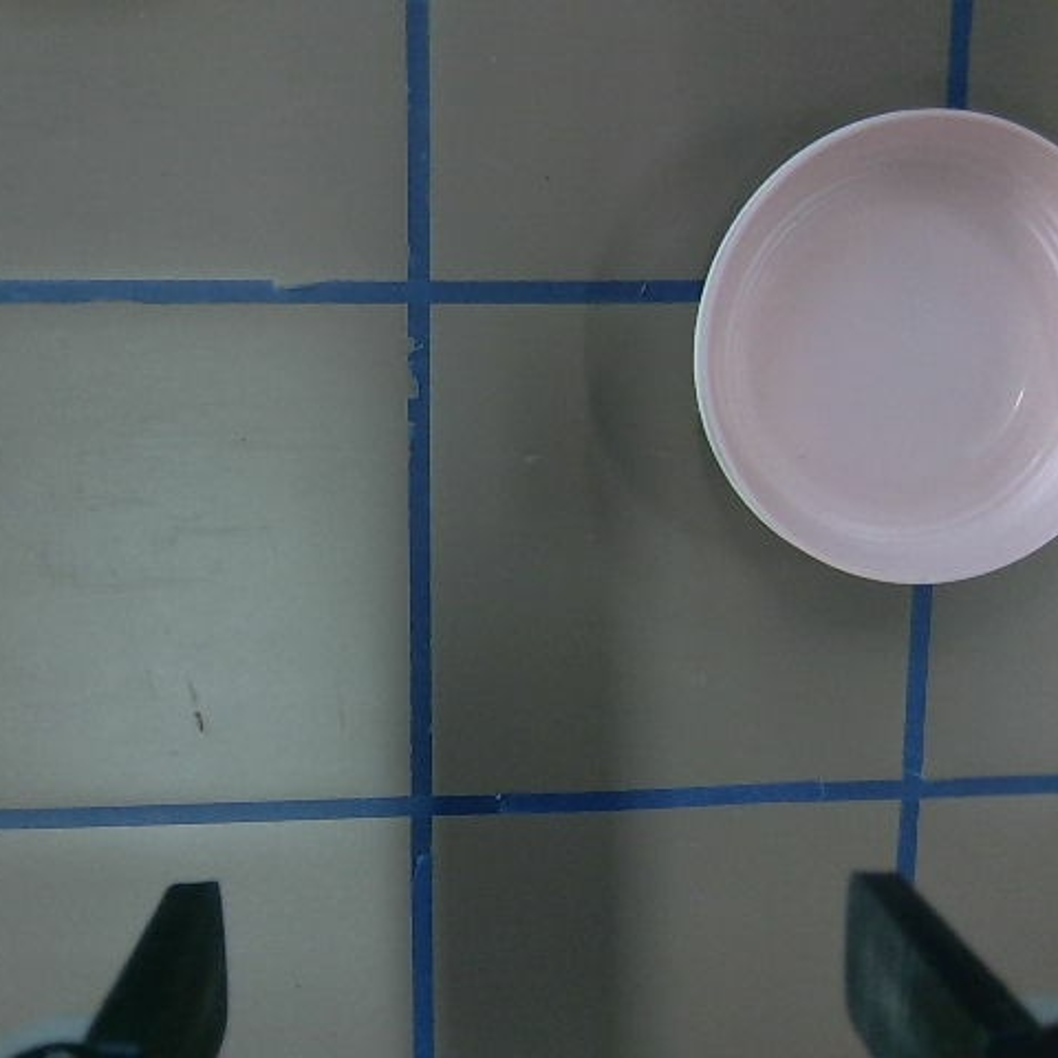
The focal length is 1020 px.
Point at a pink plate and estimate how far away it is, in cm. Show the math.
Location: (920, 364)
Edges: (921, 111), (921, 580)
Span in the image = 580 - 111 = 469 px
Actual span ≈ 20.3 cm
Depth = focal length * actual span / span in the image = 1020 * 20.3 / 469 = 44.1 cm
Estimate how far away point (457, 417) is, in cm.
46.8
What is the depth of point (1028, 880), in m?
0.52
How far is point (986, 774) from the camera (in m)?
0.51
